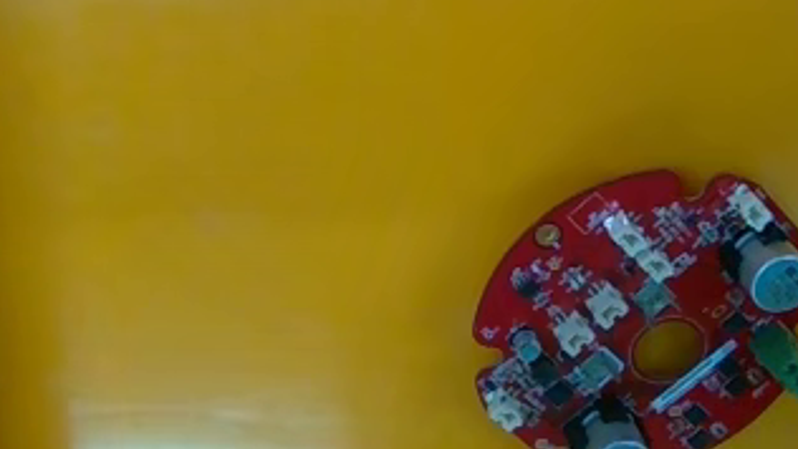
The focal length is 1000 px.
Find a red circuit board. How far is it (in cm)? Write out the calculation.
Location: (584, 301)
Edge pixels: (523, 443), (769, 197)
Size in pixels = sqrt((769 - 523)**2 + (443 - 197)**2) = 348 px
Actual size ~ 9.2 cm
Depth = focal length * actual size / size in pixels = 1000 * 9.2 / 348 = 26.4 cm
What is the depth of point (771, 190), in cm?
25.5
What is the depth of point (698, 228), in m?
0.246
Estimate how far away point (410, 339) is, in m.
0.268
